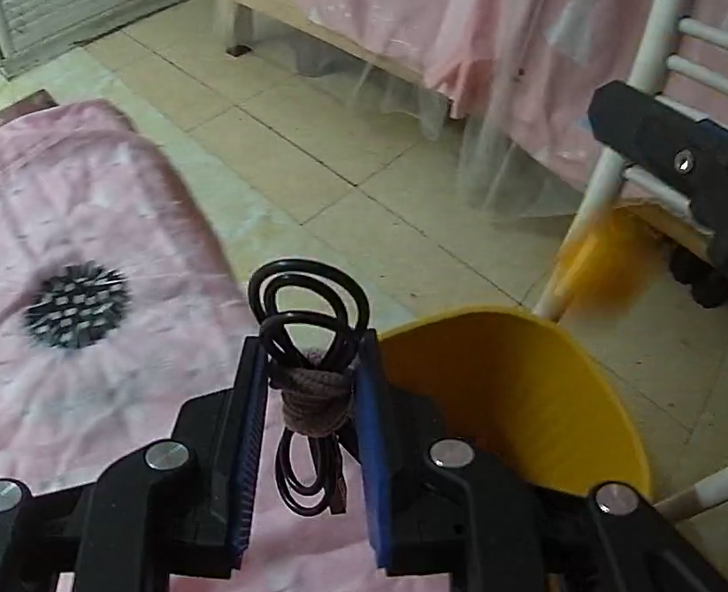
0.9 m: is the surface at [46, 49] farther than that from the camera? yep
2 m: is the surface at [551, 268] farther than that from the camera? nope
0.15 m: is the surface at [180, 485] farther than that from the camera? nope
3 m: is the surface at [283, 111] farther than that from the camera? nope
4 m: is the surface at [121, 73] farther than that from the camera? nope
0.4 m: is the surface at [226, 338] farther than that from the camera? nope
